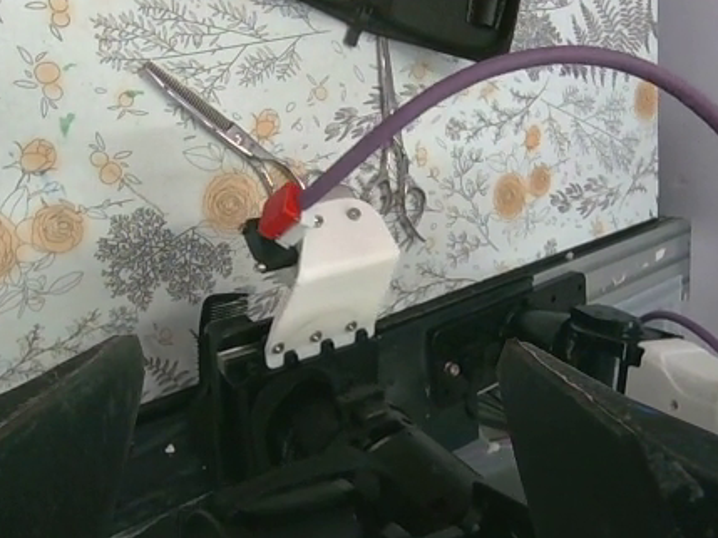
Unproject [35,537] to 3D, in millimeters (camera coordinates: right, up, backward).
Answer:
(-48, -40, -94)

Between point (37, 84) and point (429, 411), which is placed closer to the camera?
point (37, 84)

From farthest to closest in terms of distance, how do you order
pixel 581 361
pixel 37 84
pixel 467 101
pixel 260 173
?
1. pixel 467 101
2. pixel 581 361
3. pixel 260 173
4. pixel 37 84

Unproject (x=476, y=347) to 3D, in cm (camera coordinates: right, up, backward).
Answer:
(9.9, -6.7, -56.1)

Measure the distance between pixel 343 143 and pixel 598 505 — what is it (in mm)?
380

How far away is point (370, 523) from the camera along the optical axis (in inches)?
8.50

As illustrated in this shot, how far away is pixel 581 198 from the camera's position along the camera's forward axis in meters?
0.626

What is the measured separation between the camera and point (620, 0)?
620 mm

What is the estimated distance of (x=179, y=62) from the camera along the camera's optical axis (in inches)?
14.93

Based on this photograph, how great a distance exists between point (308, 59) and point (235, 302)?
0.168 meters

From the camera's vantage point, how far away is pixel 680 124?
0.701 m

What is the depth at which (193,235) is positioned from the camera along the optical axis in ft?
1.308

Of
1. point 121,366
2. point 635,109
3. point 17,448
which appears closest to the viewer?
point 17,448

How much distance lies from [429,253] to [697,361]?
19.9cm

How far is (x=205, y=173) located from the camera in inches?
15.67

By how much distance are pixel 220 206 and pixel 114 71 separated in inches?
3.91

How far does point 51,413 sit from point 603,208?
62.6cm

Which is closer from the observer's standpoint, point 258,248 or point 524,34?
point 258,248

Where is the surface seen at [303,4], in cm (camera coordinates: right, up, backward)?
(-3.6, 17.0, -42.2)

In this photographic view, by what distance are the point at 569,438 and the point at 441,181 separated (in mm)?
419

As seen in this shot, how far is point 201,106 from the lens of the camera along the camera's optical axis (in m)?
0.384

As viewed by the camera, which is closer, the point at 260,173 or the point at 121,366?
the point at 121,366

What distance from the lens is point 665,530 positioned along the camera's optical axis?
0.261ft
